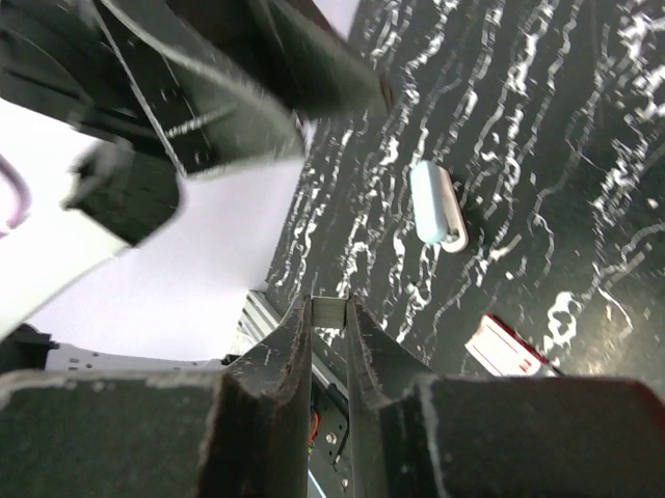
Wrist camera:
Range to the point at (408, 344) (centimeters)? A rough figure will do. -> 47 cm
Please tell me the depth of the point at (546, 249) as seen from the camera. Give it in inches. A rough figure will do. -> 14 in
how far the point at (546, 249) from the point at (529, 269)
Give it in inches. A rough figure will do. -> 1 in
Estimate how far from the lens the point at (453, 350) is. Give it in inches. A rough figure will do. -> 17 in
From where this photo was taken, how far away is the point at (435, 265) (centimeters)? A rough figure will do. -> 46 cm
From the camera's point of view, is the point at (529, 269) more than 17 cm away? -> yes
